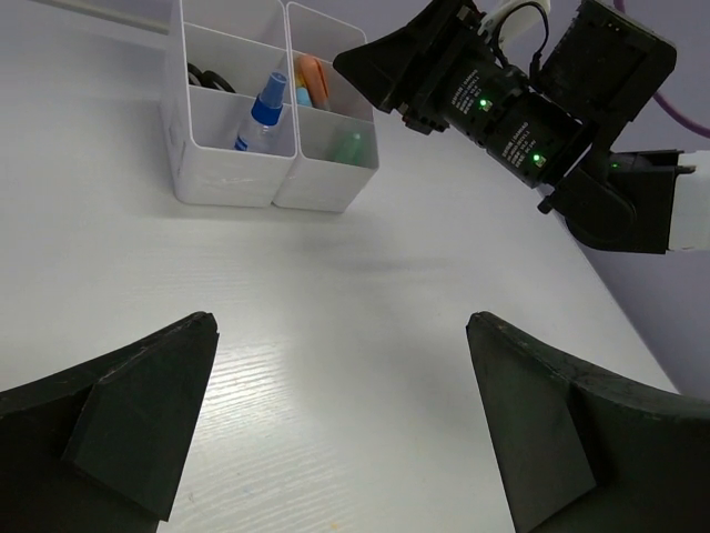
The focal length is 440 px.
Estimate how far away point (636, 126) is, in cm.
70.2
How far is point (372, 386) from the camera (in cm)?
37.5
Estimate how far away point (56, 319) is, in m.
0.284
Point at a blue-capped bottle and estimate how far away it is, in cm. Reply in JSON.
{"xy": [257, 128], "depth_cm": 35.5}
